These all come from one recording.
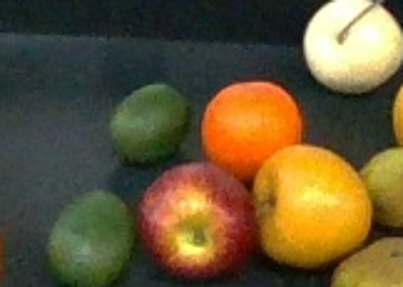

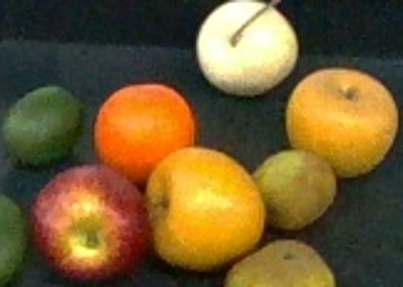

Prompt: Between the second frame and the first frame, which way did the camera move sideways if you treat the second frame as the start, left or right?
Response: left

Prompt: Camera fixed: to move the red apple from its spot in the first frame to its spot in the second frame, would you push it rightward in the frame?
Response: no

